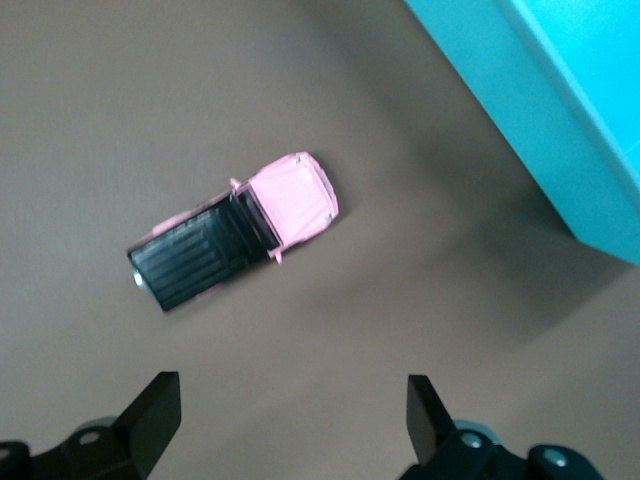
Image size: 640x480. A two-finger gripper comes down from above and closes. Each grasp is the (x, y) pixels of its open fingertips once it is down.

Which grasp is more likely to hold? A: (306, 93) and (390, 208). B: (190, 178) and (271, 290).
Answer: B

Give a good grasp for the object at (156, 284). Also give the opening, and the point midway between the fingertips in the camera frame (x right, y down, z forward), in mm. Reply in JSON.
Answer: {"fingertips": [[211, 185], [266, 275]], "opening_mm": 67, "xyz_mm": [-53, -7, 246]}

